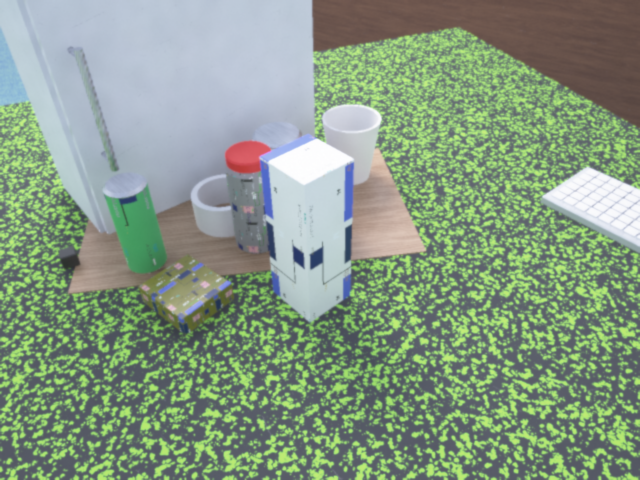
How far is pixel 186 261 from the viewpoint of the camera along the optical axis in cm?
70.5

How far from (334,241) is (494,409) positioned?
0.814 ft

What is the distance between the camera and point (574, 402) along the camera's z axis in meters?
0.57

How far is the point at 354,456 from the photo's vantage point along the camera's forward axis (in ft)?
1.74

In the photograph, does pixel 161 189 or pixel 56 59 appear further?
pixel 161 189

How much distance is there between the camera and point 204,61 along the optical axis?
75.1cm

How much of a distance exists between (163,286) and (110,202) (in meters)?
0.12

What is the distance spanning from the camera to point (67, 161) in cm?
76.2

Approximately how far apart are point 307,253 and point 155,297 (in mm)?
206

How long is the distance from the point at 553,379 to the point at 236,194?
1.422 ft

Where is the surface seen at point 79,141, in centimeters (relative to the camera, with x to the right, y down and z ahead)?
(-31.0, -12.7, 69.4)

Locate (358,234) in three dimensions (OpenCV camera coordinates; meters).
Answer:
(0.056, -0.008, 0.788)

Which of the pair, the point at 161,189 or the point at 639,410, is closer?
the point at 639,410

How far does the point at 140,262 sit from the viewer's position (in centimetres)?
71.2

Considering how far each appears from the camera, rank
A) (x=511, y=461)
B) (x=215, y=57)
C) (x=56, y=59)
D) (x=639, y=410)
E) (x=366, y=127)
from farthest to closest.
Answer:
(x=366, y=127) > (x=215, y=57) > (x=56, y=59) > (x=639, y=410) > (x=511, y=461)

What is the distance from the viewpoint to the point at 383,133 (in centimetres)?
101.7

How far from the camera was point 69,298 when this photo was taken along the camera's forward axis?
0.70m
